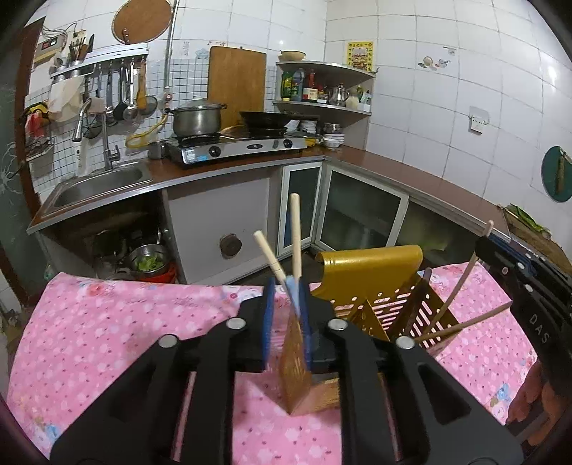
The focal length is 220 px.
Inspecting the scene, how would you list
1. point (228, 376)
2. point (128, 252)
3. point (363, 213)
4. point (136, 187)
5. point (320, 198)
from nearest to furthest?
1. point (228, 376)
2. point (136, 187)
3. point (128, 252)
4. point (363, 213)
5. point (320, 198)

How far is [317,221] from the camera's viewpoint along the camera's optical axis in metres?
1.456

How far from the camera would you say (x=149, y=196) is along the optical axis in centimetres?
79.4

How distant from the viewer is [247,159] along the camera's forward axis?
983 millimetres

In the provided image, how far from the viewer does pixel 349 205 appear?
1.256m

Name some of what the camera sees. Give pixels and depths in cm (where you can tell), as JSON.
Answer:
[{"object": "gas stove", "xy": [235, 146], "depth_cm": 93.3}, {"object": "kitchen counter", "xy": [410, 171]}, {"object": "corner shelf", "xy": [321, 105], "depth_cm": 135.3}, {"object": "light blue spoon", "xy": [293, 297]}, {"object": "gold slotted utensil holder", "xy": [389, 304], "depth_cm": 20.7}, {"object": "sink", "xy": [96, 182]}]

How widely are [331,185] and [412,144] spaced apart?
713 mm

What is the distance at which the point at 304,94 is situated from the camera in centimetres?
138.7

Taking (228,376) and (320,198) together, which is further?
(320,198)

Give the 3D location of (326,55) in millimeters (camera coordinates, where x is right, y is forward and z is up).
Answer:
(365, 1519, 1548)

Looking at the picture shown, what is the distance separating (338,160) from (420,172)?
2.025 feet

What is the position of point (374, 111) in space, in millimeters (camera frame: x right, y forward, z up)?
(684, 1429, 897)

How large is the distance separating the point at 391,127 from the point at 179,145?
4.632 feet

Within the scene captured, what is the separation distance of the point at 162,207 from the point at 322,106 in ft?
3.961

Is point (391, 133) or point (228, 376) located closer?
point (228, 376)

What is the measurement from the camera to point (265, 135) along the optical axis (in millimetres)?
1139

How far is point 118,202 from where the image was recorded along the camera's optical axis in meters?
0.684

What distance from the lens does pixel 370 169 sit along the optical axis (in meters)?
1.081
